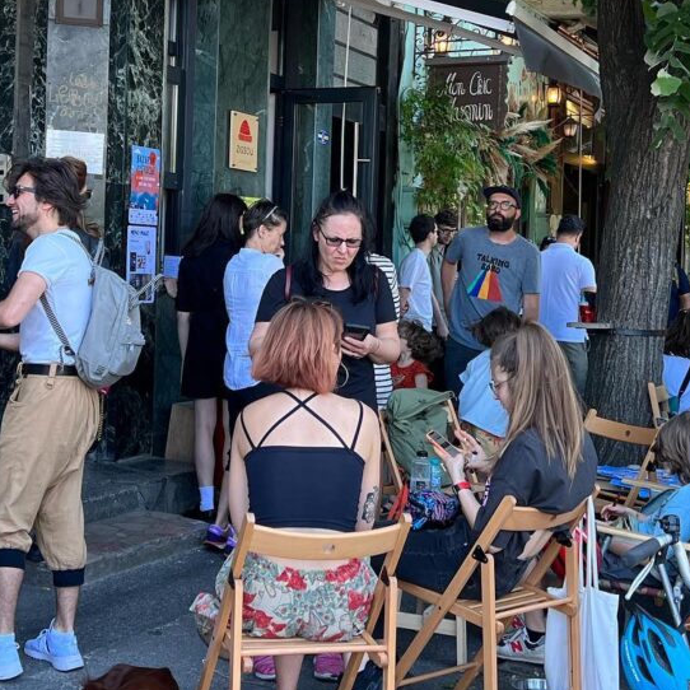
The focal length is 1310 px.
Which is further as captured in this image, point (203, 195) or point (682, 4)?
point (203, 195)

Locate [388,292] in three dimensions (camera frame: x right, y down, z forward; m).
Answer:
(0.19, -0.23, 5.64)

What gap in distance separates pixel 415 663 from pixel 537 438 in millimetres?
1371

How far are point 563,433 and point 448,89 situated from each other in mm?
7744

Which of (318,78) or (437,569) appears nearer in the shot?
(437,569)

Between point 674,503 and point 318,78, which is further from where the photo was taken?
point 318,78

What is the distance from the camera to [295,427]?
13.3 feet

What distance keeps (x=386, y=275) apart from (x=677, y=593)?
7.01ft

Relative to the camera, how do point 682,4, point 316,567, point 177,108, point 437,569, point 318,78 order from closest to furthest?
point 316,567
point 437,569
point 682,4
point 177,108
point 318,78

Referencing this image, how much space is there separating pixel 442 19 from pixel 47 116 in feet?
10.1

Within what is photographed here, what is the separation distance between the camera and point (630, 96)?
23.9 feet

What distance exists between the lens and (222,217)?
7.19 m

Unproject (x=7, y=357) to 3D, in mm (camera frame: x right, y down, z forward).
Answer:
(-1931, 72, 7383)

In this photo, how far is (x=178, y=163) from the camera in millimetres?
8608

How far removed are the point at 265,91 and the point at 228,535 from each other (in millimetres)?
4067

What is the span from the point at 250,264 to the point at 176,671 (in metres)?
2.26

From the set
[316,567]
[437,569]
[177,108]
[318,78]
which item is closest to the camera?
[316,567]

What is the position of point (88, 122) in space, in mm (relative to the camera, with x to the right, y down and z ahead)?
(-1528, -1324, 7674)

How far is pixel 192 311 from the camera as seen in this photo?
23.7 ft

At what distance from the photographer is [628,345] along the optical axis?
293 inches

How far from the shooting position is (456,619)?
16.8 feet

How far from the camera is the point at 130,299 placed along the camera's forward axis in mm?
5076

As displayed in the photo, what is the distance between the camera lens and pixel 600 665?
447 cm
